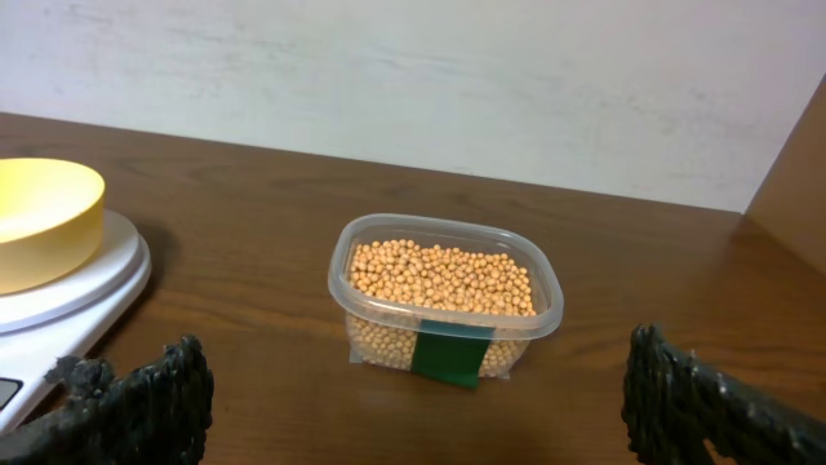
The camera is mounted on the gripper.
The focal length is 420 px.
How much more forward travel do the fingers need to be level with the pale yellow-green bowl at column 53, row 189? Tell me briefly. Close to 8.8in.
Is the green label left or right of the robot hand? Tell me briefly. Right, I think.
Tell me the sideways distance I'd have to cover to line up with the pale yellow-green bowl. Tell me briefly. 10.6in to the left, more or less.
if the hand moves 7.6in straight ahead, does it still fall short of the green label
Yes or no? No.
How far the fingers are from the white scale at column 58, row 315? Tell me briefly. Roughly 11.1in.
